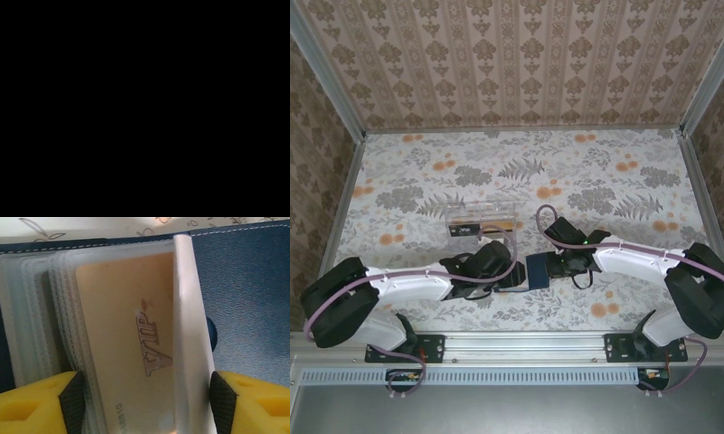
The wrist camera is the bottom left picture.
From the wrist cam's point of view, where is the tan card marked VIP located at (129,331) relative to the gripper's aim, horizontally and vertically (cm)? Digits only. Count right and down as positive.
(-0.7, -1.7)

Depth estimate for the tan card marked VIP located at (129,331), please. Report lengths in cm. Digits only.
9.5

